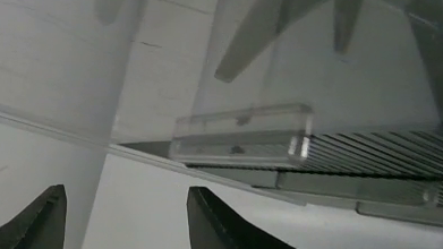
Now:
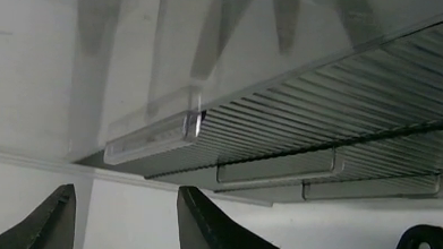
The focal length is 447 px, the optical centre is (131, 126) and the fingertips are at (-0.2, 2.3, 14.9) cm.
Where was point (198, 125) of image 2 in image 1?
[306, 147]
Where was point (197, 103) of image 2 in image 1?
[306, 125]
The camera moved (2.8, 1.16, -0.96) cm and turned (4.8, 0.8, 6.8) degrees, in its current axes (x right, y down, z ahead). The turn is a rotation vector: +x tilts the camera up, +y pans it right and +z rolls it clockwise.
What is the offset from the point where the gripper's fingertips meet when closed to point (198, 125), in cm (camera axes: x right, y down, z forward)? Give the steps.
In image 1: (306, 147)
Lens distortion: small
Without the rotation = (306, 147) rotated by (-4.8, -0.8, -6.8) degrees = (303, 164)
Parallax in x = 303 - 198 = 105 px
Pixels from centre = 303 - 131 = 172 px
Depth = (focal length * move right - pixels from centre * move ahead) / parallax = (447 * 2.8 - 172 * (-0.96)) / 105 = (1251.6 - (-165.12)) / 105 = 1416.72 / 105 = 13.5 cm
Right of the camera = (x - centre x) * depth / focal length = (198 - 131) * 13.5 / 447 = 2.0 cm
Down from the camera = (y - centre y) * depth / focal length = (125 - 126) * 13.5 / 447 = 0.0 cm
From the fingertips = (right, down, depth) - fingertips = (2.0, 0.0, 13.5) - (-0.2, 2.3, 14.9) = (2.2, -2.3, -1.4) cm
Between the fingers? no
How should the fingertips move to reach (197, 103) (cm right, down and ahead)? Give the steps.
In image 1: (306, 125)
Lens distortion: small
Without the rotation = (306, 125) rotated by (-4.8, -0.8, -6.8) degrees = (300, 142)
Parallax in x = 300 - 197 = 103 px
Pixels from centre = 300 - 131 = 169 px
Depth = (focal length * move right - pixels from centre * move ahead) / parallax = (447 * 2.8 - 169 * (-0.96)) / 103 = (1251.6 - (-162.24)) / 103 = 1413.84 / 103 = 13.7 cm
Right of the camera = (x - centre x) * depth / focal length = (197 - 131) * 13.7 / 447 = 2.0 cm
Down from the camera = (y - centre y) * depth / focal length = (103 - 126) * 13.7 / 447 = -0.7 cm
From the fingertips = (right, down, depth) - fingertips = (2.0, -0.7, 13.7) - (-0.2, 2.3, 14.9) = (2.2, -3.0, -1.2) cm
Between the fingers? no
